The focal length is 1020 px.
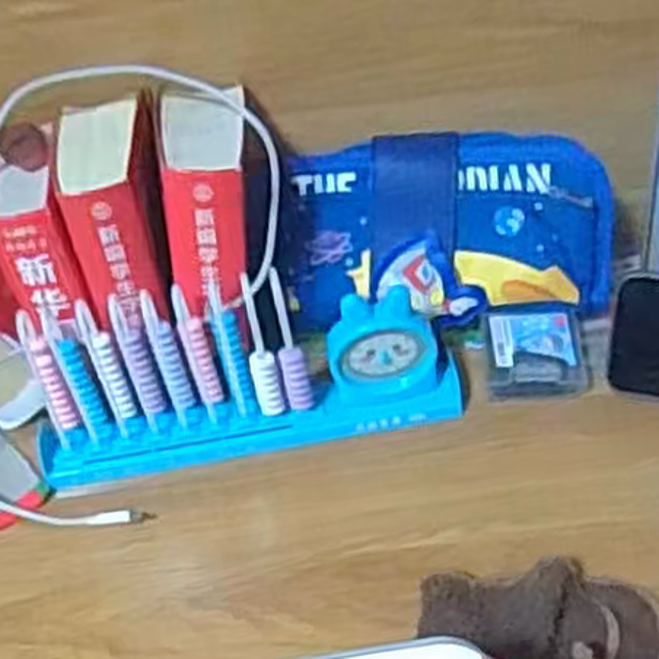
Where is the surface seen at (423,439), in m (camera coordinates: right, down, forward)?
(0.056, 0.066, 0.593)

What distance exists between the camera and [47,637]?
50.9 centimetres

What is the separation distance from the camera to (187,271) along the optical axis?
1.872 ft

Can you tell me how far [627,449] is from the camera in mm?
552

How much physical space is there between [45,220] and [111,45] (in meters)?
0.128

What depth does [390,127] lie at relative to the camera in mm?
655

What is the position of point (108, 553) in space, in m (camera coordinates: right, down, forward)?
(-0.120, 0.123, 0.549)

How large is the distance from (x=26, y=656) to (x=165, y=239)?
0.230 meters

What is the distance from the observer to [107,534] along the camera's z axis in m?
0.560

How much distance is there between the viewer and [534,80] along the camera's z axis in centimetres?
62.9

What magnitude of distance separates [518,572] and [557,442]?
0.095 metres

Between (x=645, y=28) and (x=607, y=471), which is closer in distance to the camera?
(x=607, y=471)

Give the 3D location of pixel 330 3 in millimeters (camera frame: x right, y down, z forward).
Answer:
(2, -178, 608)

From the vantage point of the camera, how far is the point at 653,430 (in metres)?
0.560

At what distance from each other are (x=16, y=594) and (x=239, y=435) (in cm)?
15.0

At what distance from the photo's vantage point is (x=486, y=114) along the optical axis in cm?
64.4

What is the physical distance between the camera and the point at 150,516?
0.561 meters

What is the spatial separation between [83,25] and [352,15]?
0.494 ft

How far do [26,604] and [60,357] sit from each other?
0.134 m
